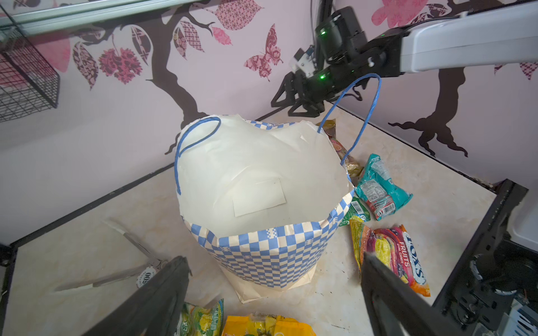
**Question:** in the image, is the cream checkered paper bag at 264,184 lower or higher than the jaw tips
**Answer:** higher

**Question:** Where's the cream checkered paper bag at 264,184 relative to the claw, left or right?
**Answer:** left

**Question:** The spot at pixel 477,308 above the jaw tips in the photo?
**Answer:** no

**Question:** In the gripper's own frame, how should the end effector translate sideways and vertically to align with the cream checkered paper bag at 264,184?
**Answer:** 1.9 cm to the left; 20.6 cm down

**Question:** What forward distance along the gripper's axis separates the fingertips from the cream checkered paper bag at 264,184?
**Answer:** 38.0 cm

